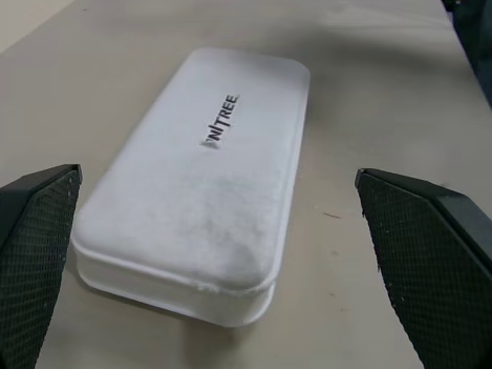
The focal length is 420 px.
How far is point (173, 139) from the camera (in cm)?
21.1
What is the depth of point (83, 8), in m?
0.418
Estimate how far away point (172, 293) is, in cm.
15.4
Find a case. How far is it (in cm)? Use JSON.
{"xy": [204, 163], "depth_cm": 19.4}
